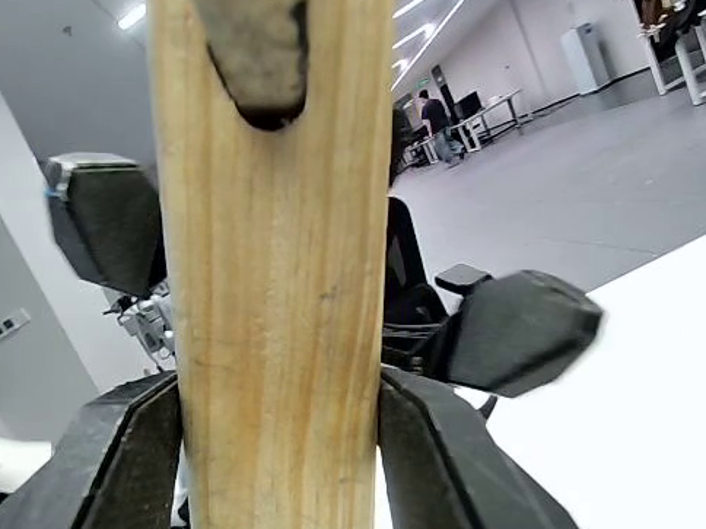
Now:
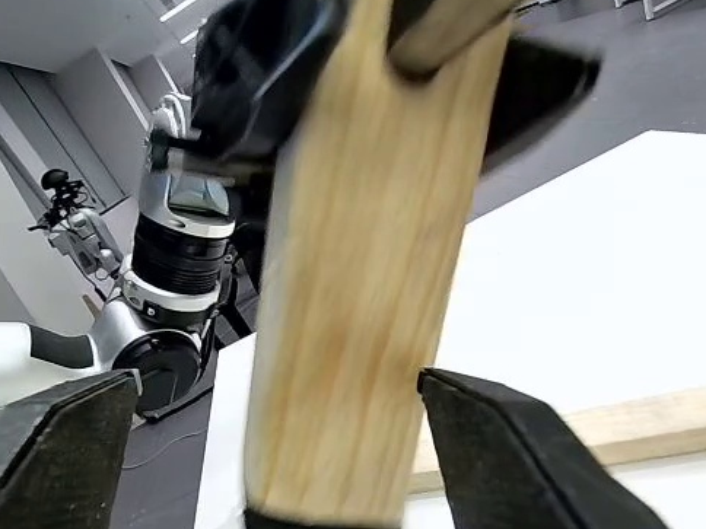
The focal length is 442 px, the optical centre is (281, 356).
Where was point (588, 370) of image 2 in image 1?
[682, 492]
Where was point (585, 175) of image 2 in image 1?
[652, 274]
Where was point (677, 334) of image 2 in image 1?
out of view
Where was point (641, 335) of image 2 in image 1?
out of view
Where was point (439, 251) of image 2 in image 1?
moved
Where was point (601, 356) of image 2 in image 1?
[695, 476]
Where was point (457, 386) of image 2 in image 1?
on the gripper
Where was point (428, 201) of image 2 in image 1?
moved
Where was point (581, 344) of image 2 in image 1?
[671, 461]
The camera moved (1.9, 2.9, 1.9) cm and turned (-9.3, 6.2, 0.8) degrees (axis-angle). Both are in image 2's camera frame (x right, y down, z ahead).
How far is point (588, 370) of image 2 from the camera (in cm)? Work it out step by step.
Same point in image 1: (682, 492)
Lens distortion: small
With the camera's turn undone = (682, 492) rotated by (9.3, -6.2, -0.8) degrees = (593, 404)
Parallax in y = 404 - 370 = 34 px
Pixels from centre = 404 - 356 = 48 px
Depth = (focal length * move down - pixels from centre * move ahead) / parallax = (442 * 2.9 - 48 * 1.9) / 34 = (1281.8 - 91.2) / 34 = 1190.6 / 34 = 35.0 cm
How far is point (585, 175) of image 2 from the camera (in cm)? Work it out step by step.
Same point in image 1: (652, 274)
Lens distortion: small
With the camera's turn undone = (652, 274) rotated by (9.3, -6.2, -0.8) degrees = (589, 202)
Parallax in y = 202 - 175 = 27 px
Pixels from centre = 202 - 356 = -154 px
Depth = (focal length * move down - pixels from centre * move ahead) / parallax = (442 * 2.9 - (-154) * 1.9) / 27 = (1281.8 - (-292.6)) / 27 = 1574.4 / 27 = 58.3 cm
